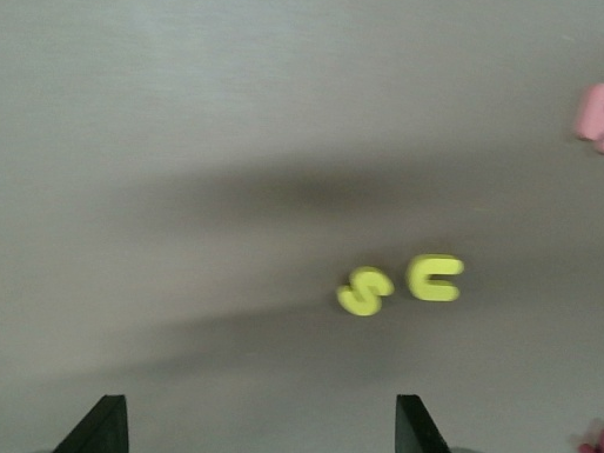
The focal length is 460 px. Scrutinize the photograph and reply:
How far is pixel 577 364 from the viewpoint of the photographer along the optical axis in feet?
0.847

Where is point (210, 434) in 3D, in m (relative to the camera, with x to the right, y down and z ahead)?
(-0.051, 0.117, 0.252)

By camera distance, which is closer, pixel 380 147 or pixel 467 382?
pixel 380 147

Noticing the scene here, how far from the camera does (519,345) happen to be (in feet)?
0.828

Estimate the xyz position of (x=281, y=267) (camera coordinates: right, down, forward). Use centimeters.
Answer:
(-1.0, 2.1, 23.1)

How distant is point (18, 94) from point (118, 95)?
0.044m

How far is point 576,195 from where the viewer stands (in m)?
0.233

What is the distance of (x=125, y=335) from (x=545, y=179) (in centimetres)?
22.9

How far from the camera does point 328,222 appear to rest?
22.7cm

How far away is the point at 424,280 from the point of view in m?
0.231

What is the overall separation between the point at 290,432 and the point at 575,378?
0.165m

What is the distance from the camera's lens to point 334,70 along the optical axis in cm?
20.9

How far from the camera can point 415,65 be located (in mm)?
212

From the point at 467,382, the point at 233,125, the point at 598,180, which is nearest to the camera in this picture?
the point at 233,125

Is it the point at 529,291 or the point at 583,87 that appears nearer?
the point at 583,87

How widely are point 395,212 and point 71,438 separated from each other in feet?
0.546

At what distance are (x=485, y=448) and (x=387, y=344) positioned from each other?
0.095m

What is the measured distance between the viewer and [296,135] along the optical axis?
0.215 metres

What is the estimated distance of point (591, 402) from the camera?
0.266 metres

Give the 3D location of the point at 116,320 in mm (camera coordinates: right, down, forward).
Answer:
(-95, 48, 231)

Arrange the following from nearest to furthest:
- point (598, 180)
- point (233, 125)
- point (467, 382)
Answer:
point (233, 125) < point (598, 180) < point (467, 382)

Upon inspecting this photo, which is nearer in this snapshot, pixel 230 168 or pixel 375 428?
pixel 230 168

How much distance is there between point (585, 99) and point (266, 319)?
19.1 centimetres
